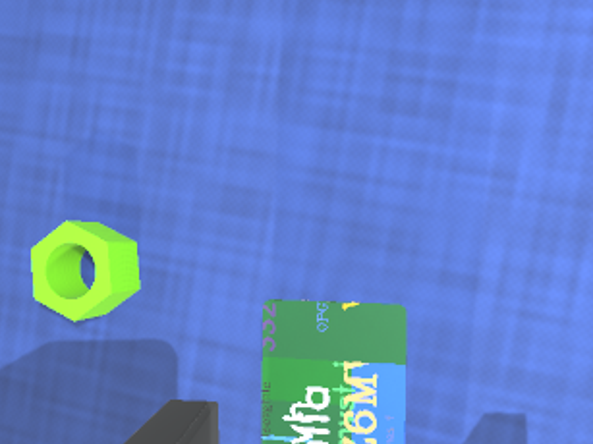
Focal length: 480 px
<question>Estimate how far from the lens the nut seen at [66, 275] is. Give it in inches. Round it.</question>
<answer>8 inches</answer>
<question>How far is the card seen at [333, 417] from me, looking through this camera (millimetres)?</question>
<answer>173 millimetres</answer>
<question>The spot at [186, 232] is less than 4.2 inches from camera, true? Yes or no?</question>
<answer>no</answer>
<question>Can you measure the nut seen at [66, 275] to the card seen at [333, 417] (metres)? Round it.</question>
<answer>0.12 metres</answer>
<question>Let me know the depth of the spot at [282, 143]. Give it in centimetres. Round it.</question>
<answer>18 centimetres</answer>
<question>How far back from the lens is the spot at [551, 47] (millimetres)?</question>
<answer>156 millimetres</answer>
